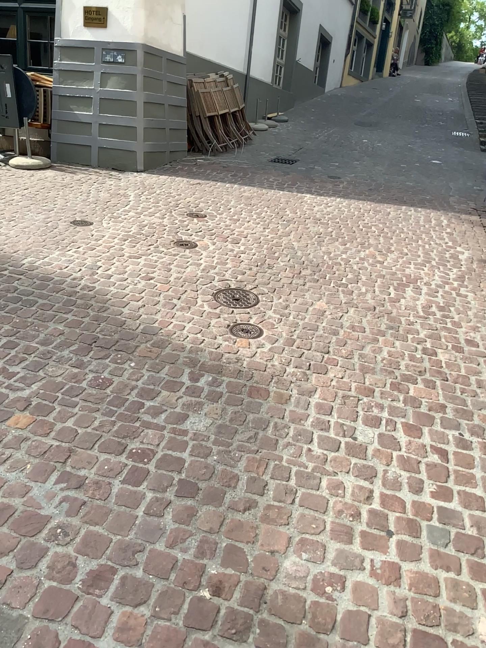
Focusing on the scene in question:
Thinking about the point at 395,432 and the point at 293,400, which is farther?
the point at 293,400

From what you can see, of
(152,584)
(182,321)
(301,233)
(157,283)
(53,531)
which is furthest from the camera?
(301,233)

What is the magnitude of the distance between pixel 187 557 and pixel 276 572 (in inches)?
11.2

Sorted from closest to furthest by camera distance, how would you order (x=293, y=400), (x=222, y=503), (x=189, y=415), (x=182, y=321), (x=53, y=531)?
(x=53, y=531) → (x=222, y=503) → (x=189, y=415) → (x=293, y=400) → (x=182, y=321)

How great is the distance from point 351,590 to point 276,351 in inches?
56.4

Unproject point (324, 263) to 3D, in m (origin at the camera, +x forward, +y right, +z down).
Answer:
(4.18, 0.64, -0.42)

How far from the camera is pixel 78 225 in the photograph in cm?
453

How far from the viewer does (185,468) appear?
2076 millimetres

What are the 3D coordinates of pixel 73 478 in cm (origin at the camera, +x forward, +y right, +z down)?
(197, -62, 59)

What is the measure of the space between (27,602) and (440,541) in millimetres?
1340

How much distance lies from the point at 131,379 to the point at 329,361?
1.04m

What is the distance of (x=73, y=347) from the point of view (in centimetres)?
279

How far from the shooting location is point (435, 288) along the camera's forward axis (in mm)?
3887

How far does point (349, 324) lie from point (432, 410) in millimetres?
852

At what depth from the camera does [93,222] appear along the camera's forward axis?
4.62 m

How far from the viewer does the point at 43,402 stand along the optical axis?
235cm

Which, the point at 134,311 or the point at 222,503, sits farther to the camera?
the point at 134,311

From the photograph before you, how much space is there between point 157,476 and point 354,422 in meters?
0.93

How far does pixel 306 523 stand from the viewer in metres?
1.88

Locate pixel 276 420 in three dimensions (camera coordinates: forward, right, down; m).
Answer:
(2.41, 0.15, 0.46)

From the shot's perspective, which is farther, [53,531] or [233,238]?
[233,238]

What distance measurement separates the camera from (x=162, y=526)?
5.94ft

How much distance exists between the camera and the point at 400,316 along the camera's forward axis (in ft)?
11.3
